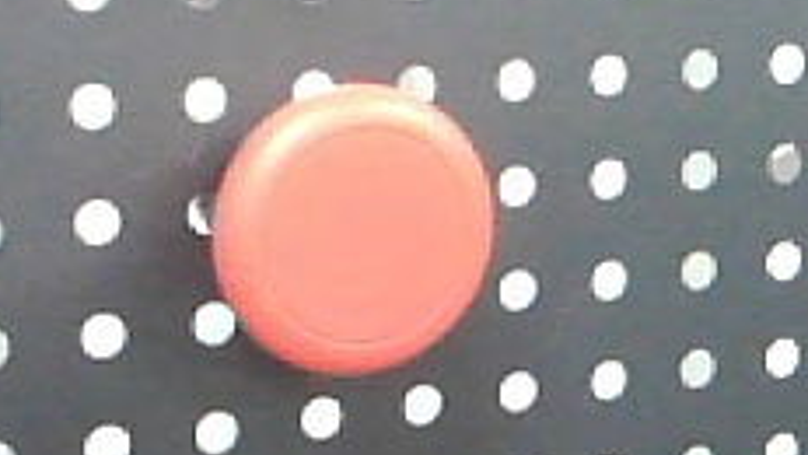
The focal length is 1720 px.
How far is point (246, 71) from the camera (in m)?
0.24
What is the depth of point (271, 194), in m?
0.22
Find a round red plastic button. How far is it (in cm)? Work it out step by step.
Position in the image: (351, 225)
Endpoints: (248, 332), (456, 124)
Size in the image = sqrt((456 - 248)^2 + (332 - 124)^2) = 294 px
Physical size: about 3.9 cm
Distance from the camera = focal length * physical size / size in the image = 1720 * 3.9 / 294 = 22.8 cm
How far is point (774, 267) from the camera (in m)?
0.28
